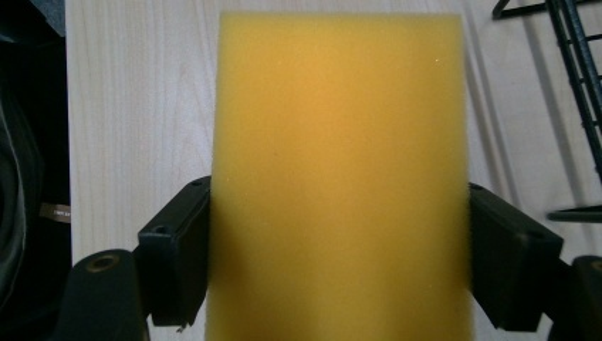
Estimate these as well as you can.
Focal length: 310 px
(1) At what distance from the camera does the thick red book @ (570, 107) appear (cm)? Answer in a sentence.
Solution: I can't find the thick red book in this picture.
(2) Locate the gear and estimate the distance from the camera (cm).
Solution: This photo doesn't show any gear.
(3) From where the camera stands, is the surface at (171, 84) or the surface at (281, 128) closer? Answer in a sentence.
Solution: The closer one is the surface at (281, 128).
